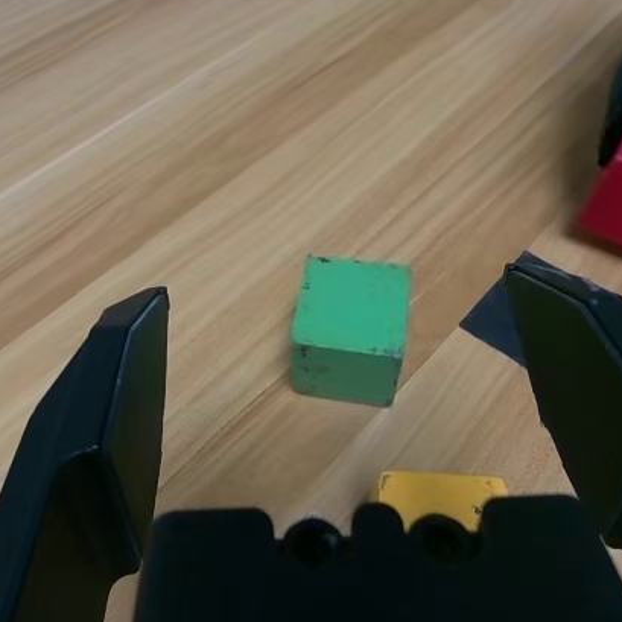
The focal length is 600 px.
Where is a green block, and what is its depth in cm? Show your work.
Position in the image: (352, 329)
Opposite edges: (341, 400), (356, 261)
Apparent size = sqrt((356 - 341)**2 + (400 - 261)**2) = 140 px
Actual size ~ 5.4 cm
Distance from the camera = focal length * actual size / apparent size = 600 * 5.4 / 140 = 23.1 cm
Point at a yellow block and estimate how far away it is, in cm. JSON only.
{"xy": [440, 488], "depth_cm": 18.3}
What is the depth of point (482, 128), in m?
0.331
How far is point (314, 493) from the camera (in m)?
0.216
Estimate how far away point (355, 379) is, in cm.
22.2
